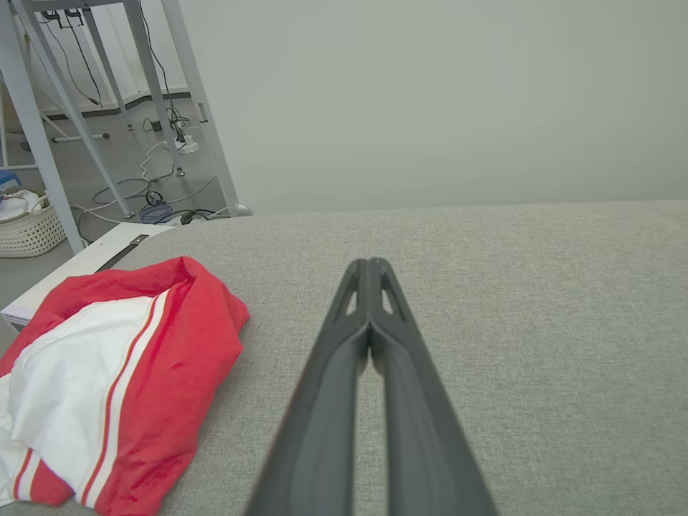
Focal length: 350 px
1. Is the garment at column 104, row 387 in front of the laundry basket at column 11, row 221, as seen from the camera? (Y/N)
Y
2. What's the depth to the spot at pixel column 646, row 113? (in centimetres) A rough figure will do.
55 cm
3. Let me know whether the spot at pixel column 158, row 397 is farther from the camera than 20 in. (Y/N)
N
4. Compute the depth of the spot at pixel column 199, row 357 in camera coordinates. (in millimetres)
235 mm
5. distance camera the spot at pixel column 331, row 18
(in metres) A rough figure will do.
0.52 m
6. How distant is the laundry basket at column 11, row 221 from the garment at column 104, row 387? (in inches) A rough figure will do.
48 in
